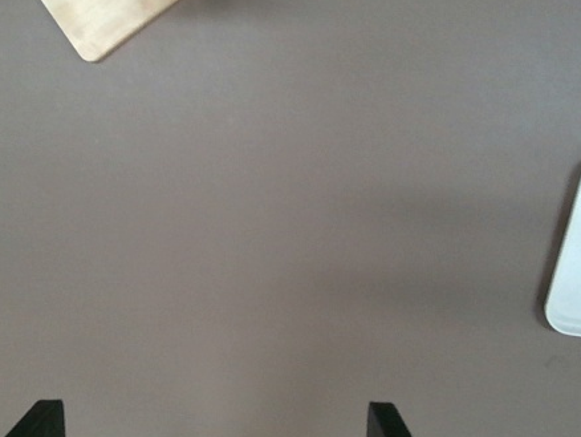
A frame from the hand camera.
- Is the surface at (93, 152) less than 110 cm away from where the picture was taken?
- Yes.
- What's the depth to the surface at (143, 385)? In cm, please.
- Approximately 66.8 cm.
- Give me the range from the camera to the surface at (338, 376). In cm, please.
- Approximately 66.8 cm.
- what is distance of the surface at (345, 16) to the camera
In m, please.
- Approximately 0.588 m.
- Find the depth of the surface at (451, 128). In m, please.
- Approximately 0.612 m.
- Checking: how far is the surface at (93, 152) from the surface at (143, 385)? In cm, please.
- Approximately 31.3 cm.
